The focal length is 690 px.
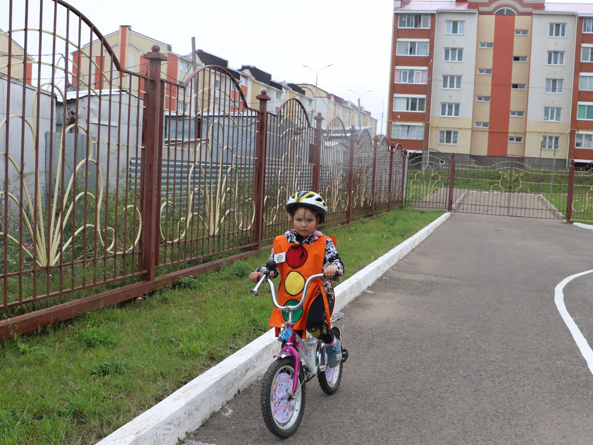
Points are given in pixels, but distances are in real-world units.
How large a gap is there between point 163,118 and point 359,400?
3.87 metres

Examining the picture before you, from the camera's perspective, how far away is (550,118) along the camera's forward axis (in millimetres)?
60430

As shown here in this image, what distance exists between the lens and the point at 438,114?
63180 mm

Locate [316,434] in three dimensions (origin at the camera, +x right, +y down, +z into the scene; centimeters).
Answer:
(13, 134, 431)

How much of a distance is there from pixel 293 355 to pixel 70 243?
3192 mm

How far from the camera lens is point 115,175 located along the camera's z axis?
7.01m

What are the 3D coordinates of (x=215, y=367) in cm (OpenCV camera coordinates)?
(-58, 104, 493)

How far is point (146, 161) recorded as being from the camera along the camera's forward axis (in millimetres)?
7248

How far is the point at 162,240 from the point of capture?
25.8 feet

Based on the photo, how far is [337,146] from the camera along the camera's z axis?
15.8 m

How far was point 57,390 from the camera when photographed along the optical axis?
435 centimetres

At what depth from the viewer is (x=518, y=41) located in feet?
202

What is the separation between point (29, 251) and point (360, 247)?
24.3ft

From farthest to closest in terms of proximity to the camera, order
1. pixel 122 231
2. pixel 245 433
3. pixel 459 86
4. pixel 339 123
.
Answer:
pixel 459 86, pixel 339 123, pixel 122 231, pixel 245 433

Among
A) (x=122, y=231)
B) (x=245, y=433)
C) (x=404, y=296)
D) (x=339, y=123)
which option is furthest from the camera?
(x=339, y=123)

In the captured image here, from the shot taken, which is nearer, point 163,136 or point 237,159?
point 163,136

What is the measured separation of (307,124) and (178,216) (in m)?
5.47

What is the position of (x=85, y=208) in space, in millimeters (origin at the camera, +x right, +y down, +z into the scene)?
(-1885, -120, 6261)

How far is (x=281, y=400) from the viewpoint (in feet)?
13.6

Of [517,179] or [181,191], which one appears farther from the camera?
[517,179]

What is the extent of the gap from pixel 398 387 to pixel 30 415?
264 cm

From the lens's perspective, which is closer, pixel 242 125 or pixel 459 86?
pixel 242 125

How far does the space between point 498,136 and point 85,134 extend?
59.6 metres
